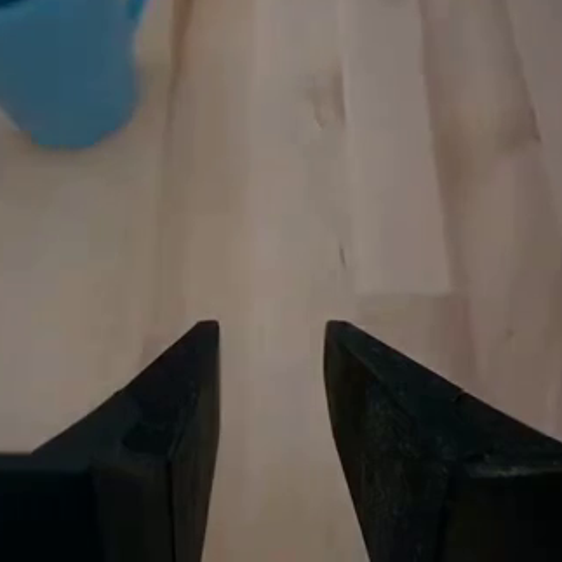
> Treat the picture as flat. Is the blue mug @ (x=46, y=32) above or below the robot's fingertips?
Above.
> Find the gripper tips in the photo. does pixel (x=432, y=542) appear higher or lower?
Lower.
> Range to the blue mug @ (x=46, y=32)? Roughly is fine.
About 22 cm.
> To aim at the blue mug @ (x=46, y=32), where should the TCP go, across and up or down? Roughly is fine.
Left 8 cm / up 6 cm.
